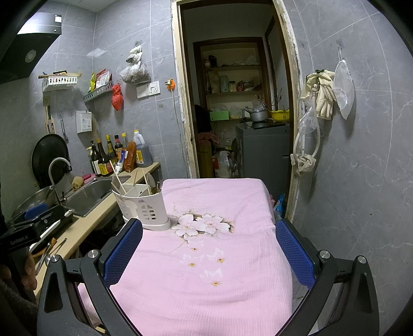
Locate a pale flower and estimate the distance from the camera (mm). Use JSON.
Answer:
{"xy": [201, 225], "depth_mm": 458}

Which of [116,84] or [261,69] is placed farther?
[261,69]

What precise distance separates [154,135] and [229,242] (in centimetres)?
85.7

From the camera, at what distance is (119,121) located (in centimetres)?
98.7

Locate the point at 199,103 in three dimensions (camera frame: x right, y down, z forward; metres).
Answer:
(-0.109, -0.945, 1.991)

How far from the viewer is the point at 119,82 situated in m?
0.864

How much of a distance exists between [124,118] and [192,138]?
1.705ft

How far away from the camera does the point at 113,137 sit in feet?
3.413

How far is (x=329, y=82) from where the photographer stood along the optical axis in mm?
468

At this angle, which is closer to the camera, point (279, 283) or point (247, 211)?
point (279, 283)

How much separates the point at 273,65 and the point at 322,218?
5.820 ft

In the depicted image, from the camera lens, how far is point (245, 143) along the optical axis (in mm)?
1277

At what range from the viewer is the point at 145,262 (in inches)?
13.09

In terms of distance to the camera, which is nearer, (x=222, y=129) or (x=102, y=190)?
(x=102, y=190)

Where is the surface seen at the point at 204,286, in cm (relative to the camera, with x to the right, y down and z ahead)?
(-0.6, 22.9, 26.8)

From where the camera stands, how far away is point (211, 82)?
192.4cm

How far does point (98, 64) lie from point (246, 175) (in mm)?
1611

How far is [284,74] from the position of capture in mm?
1248
